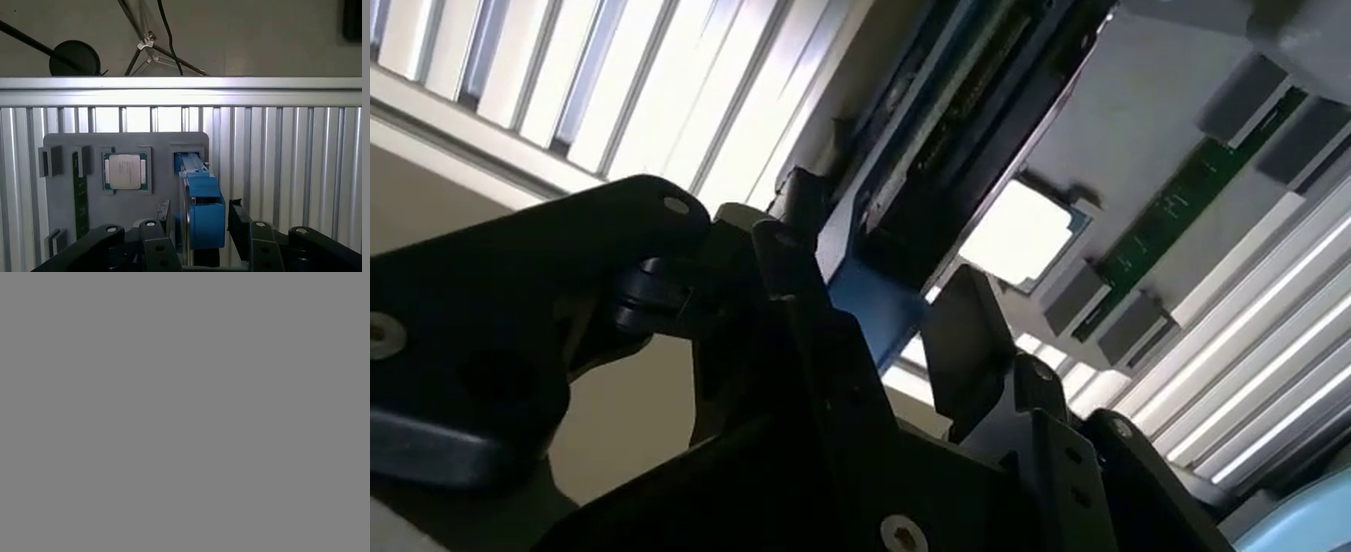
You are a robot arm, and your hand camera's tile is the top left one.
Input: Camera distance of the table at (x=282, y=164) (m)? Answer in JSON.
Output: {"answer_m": 0.287}
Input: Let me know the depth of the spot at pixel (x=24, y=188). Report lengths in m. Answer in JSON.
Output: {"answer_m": 0.284}
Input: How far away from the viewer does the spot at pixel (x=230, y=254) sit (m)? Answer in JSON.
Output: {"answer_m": 0.290}
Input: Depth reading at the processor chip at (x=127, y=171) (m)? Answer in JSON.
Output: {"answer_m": 0.265}
